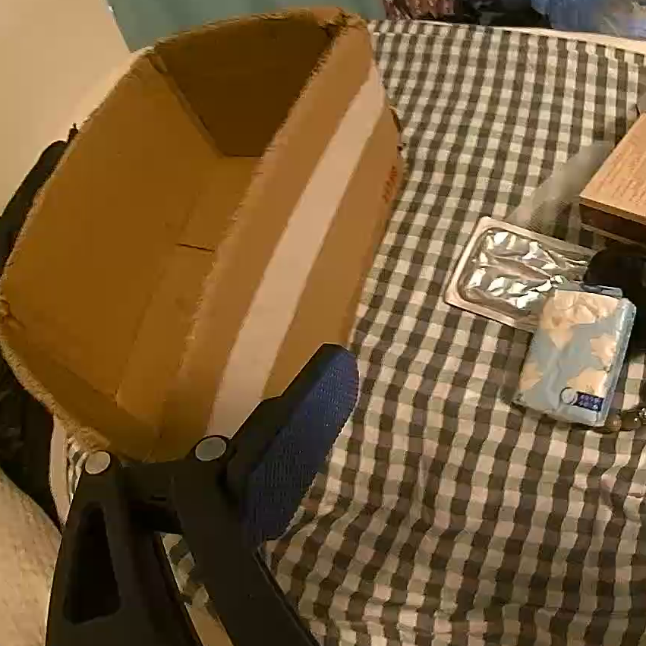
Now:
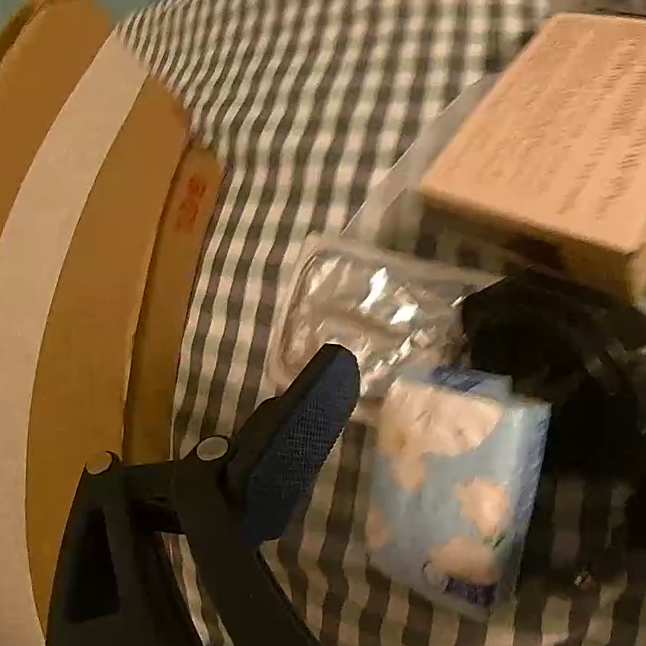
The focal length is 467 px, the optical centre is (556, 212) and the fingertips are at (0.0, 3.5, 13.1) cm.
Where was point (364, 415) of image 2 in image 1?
[515, 321]
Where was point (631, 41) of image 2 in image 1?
out of view
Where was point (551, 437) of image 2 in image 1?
[631, 332]
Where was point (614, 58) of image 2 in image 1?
out of view
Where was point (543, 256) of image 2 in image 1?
[641, 237]
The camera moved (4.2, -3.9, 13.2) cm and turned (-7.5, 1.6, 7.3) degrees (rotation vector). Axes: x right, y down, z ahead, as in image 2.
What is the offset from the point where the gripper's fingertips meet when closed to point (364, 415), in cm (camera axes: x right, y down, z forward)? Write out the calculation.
In image 1: (515, 321)
Lens distortion: too large to triangulate
Estimated depth ~ 13.9 cm
Right of the camera ~ -6.5 cm
Down from the camera ~ 6.9 cm
Offset = (right, down, depth) - fingertips = (-6.5, 6.9, 13.9) - (0.0, 3.5, 13.1) = (-6.5, 3.4, 0.8) cm
Would the fingertips close on that exact spot? no
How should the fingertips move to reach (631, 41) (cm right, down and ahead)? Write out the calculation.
In image 1: out of view, so can't triangulate
Estimated depth ~ 14.5 cm
Right of the camera ~ 2.5 cm
Down from the camera ~ -5.6 cm
Offset = (right, down, depth) - fingertips = (2.5, -5.6, 14.5) - (0.0, 3.5, 13.1) = (2.5, -9.1, 1.4) cm
Would the fingertips close on that exact spot? no
